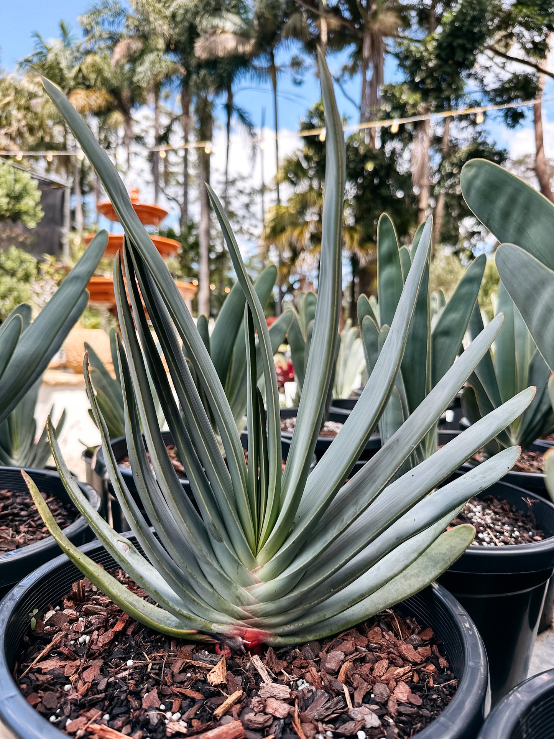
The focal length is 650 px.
**Question:** How far is the spot at 246,554 to the aloe leaf seen at 321,322 (inches)?
**Answer:** 7.8 inches

**Question:** Camera-to-aloe leaf seen at 321,322 range (inches)?
**Answer:** 19.3 inches

**Question:** So how far away from us is the spot at 246,554 in this picture (inches)?
**Answer:** 20.9 inches

**Question:** In this photo, does the spot at 323,539 lie less than 8.4 inches from the point the shot was taken from? (yes/no)
**Answer:** No

**Question:** What's the length of the vector from the spot at 323,539 to the spot at 219,543 (inches)?
**Answer:** 3.4 inches

**Question:** How far off is the spot at 279,477 from whoever took this picture (inches)?
**Answer:** 20.7 inches

